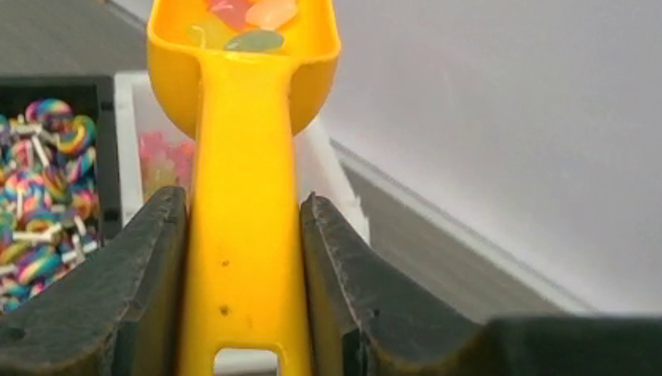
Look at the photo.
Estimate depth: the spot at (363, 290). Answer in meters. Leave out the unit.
0.093

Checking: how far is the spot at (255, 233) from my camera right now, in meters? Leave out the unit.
0.131

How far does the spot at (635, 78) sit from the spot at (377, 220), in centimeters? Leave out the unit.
17.5

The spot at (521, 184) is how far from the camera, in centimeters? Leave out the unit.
46.5

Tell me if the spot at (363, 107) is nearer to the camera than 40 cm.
nope

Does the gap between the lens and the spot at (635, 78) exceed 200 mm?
yep

